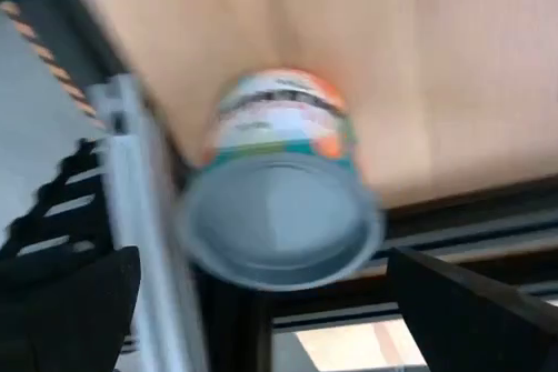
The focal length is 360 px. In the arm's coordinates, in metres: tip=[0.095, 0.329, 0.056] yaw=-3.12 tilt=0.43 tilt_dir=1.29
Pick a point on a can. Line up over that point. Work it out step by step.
Can: pixel (280, 219)
Spot straight below the gripper: (273, 213)
Gap right in the picture ≈ 0.003 m
Gap up in the picture ≈ -0.003 m
Picture right, in the arm's axes = (cos(yaw), sin(yaw)) = (cos(-3.12), sin(-3.12)) = (-1.000, -0.022)
Picture up, in the arm's axes = (-sin(yaw), cos(yaw)) = (0.022, -1.000)
Move = gap right · picture right + gap up · picture up = 0.003 · (-1.000, -0.022) + (-0.003) · (0.022, -1.000) = (-0.003, 0.003) m
Target = tip + move = (0.095, 0.329) + (-0.003, 0.003) = (0.092, 0.332) m
Length of the move = √((-0.003)² + 0.003²) = 0.004 m
Lined up to begin with (within 0.02 m)? 0.004 < 0.02, so yes
